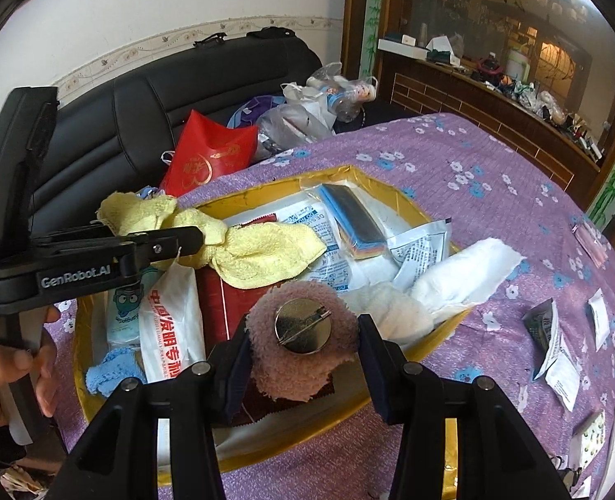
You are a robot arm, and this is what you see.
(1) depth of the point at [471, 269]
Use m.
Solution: 0.146 m
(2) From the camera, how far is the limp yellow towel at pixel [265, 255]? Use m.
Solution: 0.177 m
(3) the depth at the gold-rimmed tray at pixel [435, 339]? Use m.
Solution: 0.136 m
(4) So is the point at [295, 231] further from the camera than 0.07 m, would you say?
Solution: yes
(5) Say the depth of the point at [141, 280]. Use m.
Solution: 0.177 m
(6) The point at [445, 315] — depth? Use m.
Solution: 0.145 m
